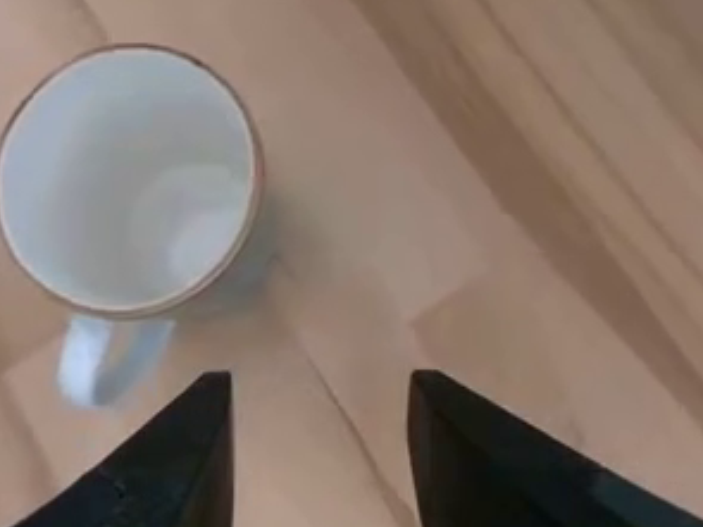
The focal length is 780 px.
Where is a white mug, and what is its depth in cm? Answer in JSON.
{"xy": [132, 146], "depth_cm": 31.0}
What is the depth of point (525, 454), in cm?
7.8
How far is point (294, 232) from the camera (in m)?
0.370
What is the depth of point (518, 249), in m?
0.353
